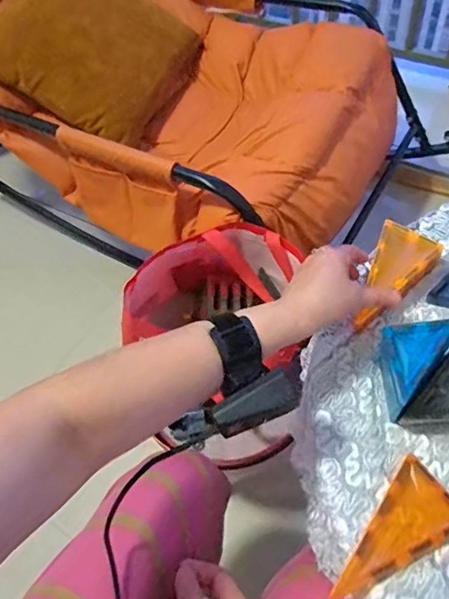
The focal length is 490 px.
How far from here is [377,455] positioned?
1.637 feet

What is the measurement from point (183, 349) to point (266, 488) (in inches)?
29.86

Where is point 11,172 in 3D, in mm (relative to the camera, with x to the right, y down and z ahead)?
(-763, -464, 1758)

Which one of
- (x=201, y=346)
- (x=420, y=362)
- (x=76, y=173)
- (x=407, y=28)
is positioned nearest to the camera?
(x=201, y=346)

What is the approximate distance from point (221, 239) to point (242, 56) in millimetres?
598

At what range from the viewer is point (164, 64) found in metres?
1.048

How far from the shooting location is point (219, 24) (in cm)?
117.7

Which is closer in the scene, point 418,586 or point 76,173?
point 418,586

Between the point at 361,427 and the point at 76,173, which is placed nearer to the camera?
the point at 361,427

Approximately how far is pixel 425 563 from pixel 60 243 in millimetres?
2206

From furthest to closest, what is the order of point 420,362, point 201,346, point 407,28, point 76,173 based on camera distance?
point 407,28 > point 76,173 > point 420,362 > point 201,346

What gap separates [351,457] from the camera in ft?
1.637

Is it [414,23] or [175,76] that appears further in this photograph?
[414,23]

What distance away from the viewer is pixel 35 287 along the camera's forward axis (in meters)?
2.453

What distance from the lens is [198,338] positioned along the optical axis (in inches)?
16.27

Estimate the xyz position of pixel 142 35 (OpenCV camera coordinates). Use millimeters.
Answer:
(-187, -597, 1046)

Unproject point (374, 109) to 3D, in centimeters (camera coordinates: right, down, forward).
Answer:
(33.5, -42.5, 102.5)

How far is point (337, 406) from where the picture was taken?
20.63 inches

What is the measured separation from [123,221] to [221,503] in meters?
0.577

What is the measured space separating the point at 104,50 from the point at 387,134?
678mm

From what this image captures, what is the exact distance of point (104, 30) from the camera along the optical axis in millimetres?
1011

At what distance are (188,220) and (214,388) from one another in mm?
544

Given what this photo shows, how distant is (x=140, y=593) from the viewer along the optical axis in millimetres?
558
